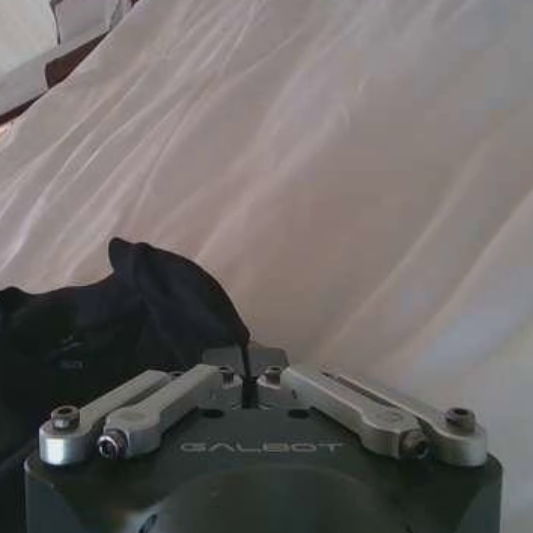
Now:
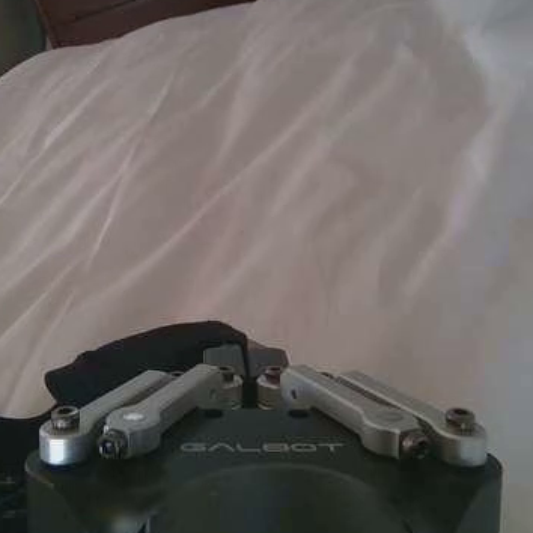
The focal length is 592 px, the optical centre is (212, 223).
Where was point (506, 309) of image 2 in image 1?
[531, 5]
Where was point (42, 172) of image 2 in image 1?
[187, 35]
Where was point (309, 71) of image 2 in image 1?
out of view
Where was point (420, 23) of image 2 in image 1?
out of view
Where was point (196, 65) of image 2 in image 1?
out of view
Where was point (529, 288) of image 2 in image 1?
out of view
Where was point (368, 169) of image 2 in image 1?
out of view
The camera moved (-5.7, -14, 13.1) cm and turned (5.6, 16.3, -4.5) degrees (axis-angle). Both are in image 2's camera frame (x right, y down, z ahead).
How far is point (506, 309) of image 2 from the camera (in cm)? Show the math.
Same point in image 1: (531, 5)
Lens distortion: small
Without the rotation = (531, 5) rotated by (-5.6, -16.3, 4.5) degrees = (344, 103)
Disparity in y = 103 - 309 = -206 px
Pixels from centre = 103 - 223 = -120 px
Depth = (focal length · move down - pixels from centre · move ahead) / disparity = (592 · (-14) - (-120) · 13.1) / (-206) = (-8288 - (-1572)) / (-206) = -6716 / (-206) = 32.6 cm
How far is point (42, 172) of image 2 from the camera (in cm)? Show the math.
Same point in image 1: (187, 35)
Lens distortion: small
Without the rotation = (187, 35) rotated by (-5.6, -16.3, 4.5) degrees = (28, 81)
Disparity in y = 81 - 172 = -91 px
Pixels from centre = 81 - 223 = -142 px
Depth = (focal length · move down - pixels from centre · move ahead) / disparity = (592 · (-14) - (-142) · 13.1) / (-91) = (-8288 - (-1860.2)) / (-91) = -6427.8 / (-91) = 70.6 cm
